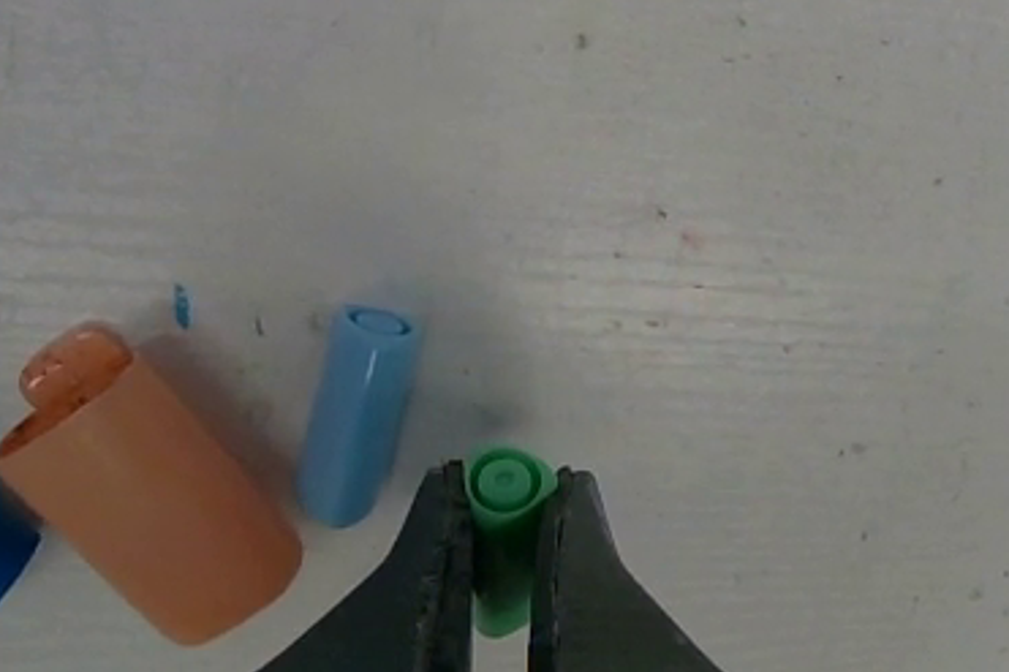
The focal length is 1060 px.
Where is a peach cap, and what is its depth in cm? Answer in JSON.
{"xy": [112, 458], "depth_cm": 13.5}
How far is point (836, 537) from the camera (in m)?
0.186
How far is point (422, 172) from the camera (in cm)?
14.7
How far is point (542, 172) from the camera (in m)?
0.151
